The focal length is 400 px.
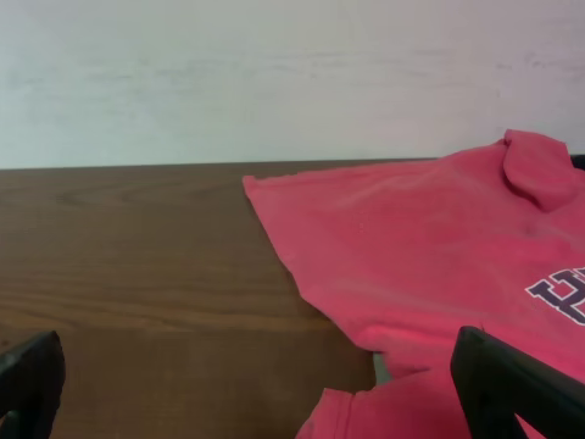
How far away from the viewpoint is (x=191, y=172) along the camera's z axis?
587mm

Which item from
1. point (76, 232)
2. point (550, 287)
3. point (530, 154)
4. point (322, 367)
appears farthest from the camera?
point (530, 154)

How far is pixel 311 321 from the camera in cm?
33.4

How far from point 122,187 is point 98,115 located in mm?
127

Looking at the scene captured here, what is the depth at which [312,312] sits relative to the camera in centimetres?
34.3

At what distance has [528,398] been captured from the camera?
74 millimetres

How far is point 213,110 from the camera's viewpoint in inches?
22.65

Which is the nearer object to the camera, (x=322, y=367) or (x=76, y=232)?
(x=322, y=367)

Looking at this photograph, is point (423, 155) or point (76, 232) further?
point (423, 155)

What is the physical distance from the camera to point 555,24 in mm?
525

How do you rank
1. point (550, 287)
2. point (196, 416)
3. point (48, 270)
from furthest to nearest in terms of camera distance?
point (48, 270) → point (550, 287) → point (196, 416)

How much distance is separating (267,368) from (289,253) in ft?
0.47

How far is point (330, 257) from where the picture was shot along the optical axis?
40.4cm

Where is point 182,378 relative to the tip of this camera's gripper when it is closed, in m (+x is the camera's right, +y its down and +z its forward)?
(-0.072, 0.083, 0.190)

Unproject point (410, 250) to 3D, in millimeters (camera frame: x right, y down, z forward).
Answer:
(116, 31, 407)

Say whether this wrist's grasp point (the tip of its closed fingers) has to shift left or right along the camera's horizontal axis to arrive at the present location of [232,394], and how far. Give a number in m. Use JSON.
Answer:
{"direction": "left", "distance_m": 0.033}

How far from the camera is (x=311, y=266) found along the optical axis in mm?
394

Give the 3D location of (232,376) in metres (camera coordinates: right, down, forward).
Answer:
(-0.045, 0.115, 0.287)

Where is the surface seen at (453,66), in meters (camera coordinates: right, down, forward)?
(0.215, -0.205, 0.548)

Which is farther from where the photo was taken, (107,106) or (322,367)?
(107,106)

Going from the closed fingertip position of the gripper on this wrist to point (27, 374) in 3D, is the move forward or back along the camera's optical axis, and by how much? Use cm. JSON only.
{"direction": "back", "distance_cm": 1.8}

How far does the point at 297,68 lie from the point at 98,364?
43.8 cm

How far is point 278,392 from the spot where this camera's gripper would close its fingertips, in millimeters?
202

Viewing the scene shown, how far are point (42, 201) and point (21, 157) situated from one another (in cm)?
15.9

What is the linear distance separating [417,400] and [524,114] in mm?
486

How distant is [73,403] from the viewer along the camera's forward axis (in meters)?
0.27

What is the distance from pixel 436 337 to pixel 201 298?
0.649ft
